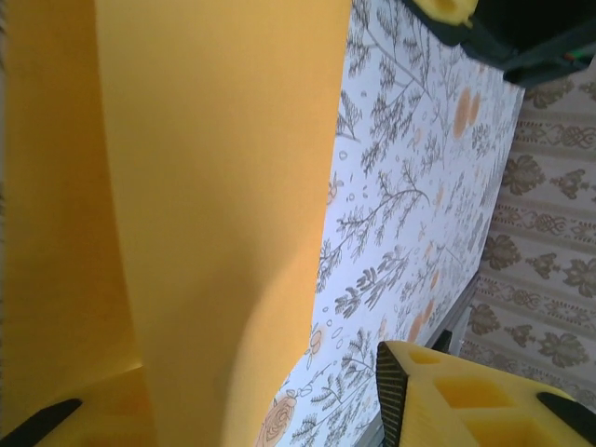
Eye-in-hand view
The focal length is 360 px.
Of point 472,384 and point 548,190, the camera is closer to point 472,384.
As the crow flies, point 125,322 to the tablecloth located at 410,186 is 7 inches.
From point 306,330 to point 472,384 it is 4 inches.
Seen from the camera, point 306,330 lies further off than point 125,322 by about 3 inches.
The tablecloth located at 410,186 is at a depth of 9 inches.
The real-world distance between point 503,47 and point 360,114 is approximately 2 inches.
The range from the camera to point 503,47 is 5 inches.
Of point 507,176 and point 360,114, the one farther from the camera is point 507,176.
